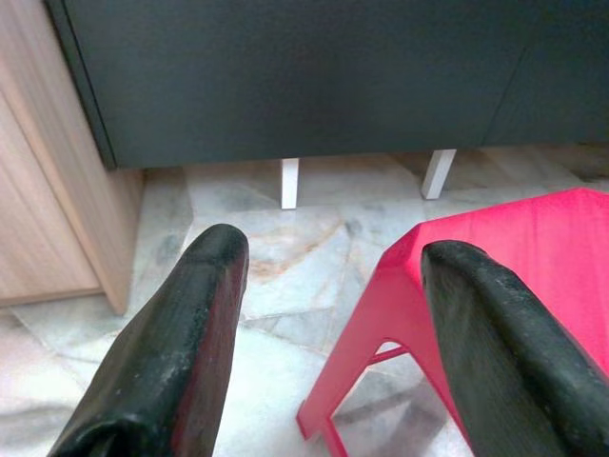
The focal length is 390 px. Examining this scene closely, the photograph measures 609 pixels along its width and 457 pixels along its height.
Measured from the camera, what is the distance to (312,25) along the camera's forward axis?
2.025 ft

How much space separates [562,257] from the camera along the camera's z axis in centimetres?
30.7

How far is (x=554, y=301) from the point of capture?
274 mm

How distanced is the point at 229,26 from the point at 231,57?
0.048 metres

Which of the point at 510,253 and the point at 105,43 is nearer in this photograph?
the point at 510,253

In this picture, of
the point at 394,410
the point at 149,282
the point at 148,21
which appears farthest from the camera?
the point at 149,282

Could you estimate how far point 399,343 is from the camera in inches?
12.64

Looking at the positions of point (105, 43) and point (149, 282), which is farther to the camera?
point (149, 282)

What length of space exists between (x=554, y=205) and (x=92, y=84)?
648 millimetres

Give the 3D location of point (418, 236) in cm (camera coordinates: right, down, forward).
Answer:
(9.0, 0.8, 32.0)

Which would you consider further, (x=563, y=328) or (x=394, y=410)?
(x=394, y=410)

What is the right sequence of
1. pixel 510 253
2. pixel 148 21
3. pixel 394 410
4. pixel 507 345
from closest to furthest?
pixel 507 345, pixel 510 253, pixel 148 21, pixel 394 410

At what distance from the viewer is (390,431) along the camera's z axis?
24.84 inches

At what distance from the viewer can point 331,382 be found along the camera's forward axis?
481 mm

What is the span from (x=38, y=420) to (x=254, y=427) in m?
0.336

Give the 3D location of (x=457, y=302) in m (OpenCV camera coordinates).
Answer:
(0.031, 0.016, 0.082)

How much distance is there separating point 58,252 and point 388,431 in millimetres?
599

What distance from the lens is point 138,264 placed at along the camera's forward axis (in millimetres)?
839

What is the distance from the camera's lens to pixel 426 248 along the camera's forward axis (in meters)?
0.103

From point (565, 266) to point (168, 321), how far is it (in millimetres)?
325

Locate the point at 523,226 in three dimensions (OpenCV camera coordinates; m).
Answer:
(0.185, 0.000, 0.333)

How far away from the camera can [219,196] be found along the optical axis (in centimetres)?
102.9

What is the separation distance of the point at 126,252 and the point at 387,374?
1.842ft
